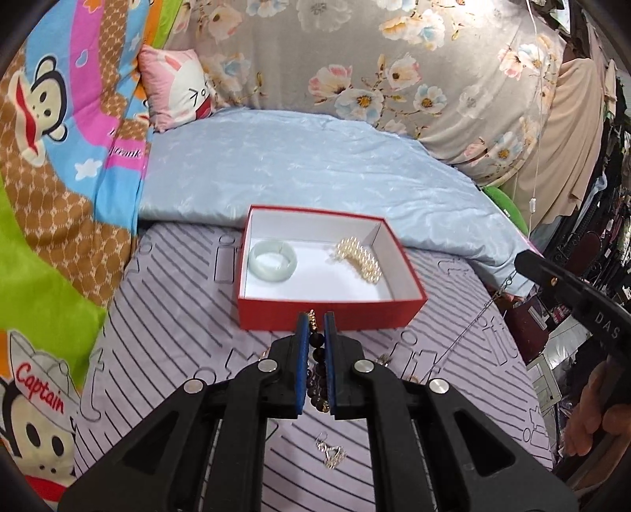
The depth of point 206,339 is 9.8 inches.
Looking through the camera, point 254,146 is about 24.4 inches away.
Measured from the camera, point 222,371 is 8.9 inches away.
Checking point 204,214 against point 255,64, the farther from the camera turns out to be point 255,64.
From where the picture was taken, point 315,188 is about 19.7 inches away.
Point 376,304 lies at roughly 10.4 inches from the camera.
